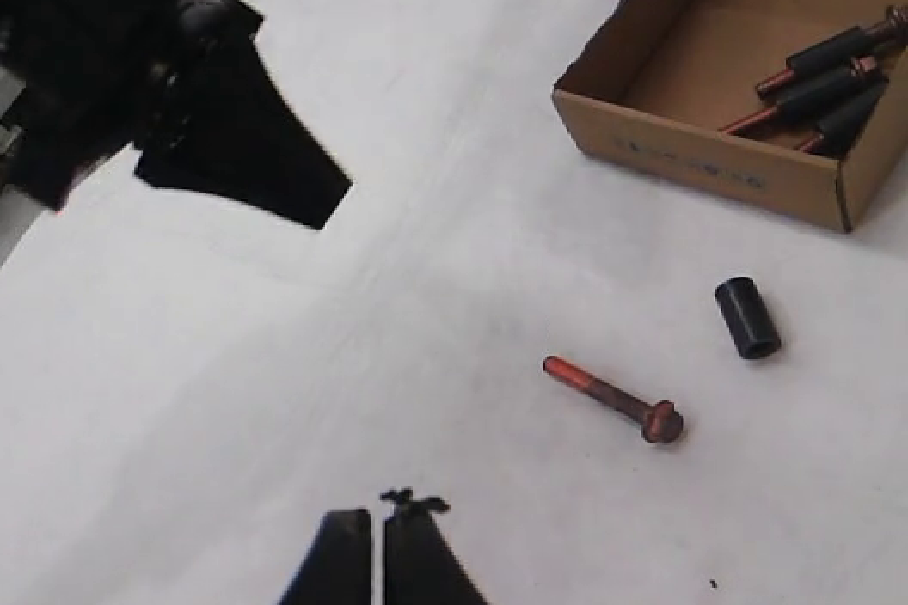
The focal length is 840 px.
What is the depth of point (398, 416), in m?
0.47
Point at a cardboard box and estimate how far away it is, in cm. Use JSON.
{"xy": [702, 152], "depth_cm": 40.4}
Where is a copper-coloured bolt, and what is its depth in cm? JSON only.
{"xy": [614, 401], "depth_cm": 39.5}
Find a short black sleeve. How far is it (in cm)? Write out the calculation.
Location: (748, 318)
Opposite edges: (727, 279), (766, 358)
Apparent size = √((766 − 727)² + (358 − 279)²) = 88 px
Real size ≈ 3.9 cm
Depth = focal length × real size / apparent size = 840 × 3.9 / 88 = 37.2 cm
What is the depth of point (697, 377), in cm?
39.3
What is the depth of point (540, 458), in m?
0.41
